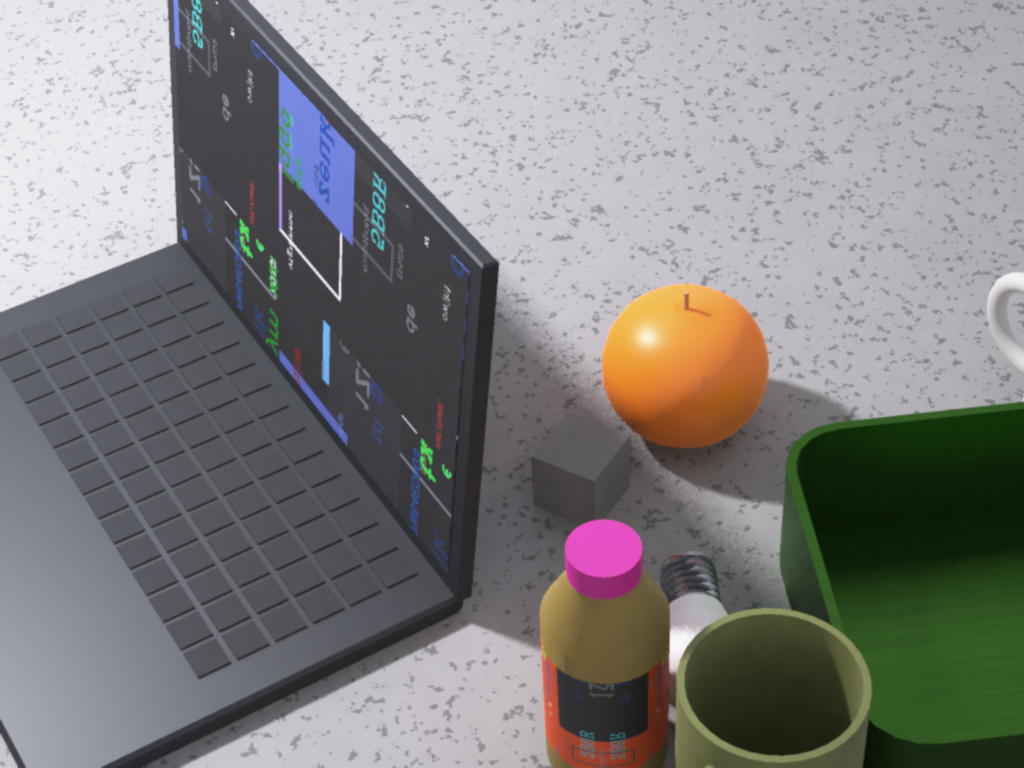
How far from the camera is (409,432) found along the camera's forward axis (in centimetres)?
91.8

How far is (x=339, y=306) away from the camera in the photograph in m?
0.947

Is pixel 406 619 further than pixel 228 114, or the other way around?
pixel 228 114

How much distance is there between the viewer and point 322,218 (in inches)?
36.77

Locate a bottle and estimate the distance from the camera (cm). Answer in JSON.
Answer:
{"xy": [605, 654], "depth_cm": 79.9}

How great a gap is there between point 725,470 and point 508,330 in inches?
5.94

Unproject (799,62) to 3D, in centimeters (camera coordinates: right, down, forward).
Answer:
(17.5, -19.6, 124.1)

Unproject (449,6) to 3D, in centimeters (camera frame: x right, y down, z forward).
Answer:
(-4.0, -24.1, 130.2)

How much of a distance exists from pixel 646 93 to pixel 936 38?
0.612ft

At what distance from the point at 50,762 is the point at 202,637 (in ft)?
0.288

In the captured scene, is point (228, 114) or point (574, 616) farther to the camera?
point (228, 114)

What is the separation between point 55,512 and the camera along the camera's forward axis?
977 millimetres

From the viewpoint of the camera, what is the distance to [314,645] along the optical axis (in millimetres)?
911

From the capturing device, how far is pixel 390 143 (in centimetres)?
119.9

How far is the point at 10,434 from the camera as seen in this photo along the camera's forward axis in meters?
1.017

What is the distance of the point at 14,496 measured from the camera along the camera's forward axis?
0.986 m

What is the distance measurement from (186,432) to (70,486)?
6.3 cm
